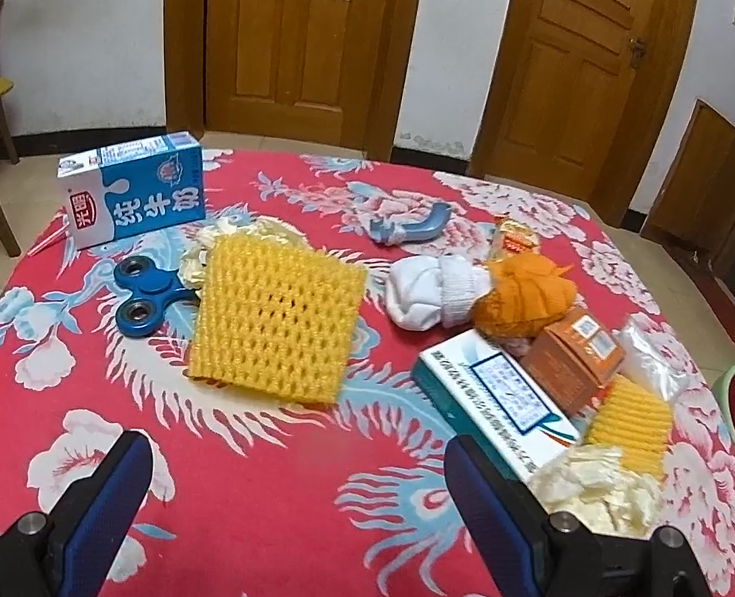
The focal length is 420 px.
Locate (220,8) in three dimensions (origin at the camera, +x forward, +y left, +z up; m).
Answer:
(1.456, 0.589, 1.323)

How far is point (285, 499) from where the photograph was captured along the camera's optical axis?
0.532 ft

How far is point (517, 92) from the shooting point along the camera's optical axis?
1.737m

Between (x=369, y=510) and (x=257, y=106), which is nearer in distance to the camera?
(x=369, y=510)

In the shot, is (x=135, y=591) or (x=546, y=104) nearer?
(x=135, y=591)

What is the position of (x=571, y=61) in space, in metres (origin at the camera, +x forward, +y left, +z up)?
(1.617, -1.038, 1.144)

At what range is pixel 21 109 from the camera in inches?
52.87

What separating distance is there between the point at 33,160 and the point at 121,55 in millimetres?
751

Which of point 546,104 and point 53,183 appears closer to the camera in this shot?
point 53,183

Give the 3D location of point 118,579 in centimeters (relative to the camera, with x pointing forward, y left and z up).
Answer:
(11.5, 9.4, -11.2)

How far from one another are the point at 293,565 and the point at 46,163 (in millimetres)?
2158

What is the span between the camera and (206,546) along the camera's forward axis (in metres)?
0.138

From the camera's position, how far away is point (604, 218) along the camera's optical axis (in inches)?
79.67

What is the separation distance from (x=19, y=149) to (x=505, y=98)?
235.1cm

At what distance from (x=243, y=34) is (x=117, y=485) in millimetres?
1983

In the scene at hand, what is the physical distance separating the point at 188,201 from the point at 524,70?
1926 mm

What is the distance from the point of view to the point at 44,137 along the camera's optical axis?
1.478 meters

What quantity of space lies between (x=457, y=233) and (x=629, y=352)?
17.7 cm

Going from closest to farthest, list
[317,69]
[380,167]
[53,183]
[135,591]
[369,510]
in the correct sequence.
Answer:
[135,591] → [369,510] → [380,167] → [53,183] → [317,69]

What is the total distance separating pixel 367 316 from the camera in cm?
25.7

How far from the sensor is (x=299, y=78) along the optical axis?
1.697 m

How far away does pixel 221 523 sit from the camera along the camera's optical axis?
0.482 ft

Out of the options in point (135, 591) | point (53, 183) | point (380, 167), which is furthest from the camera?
point (53, 183)
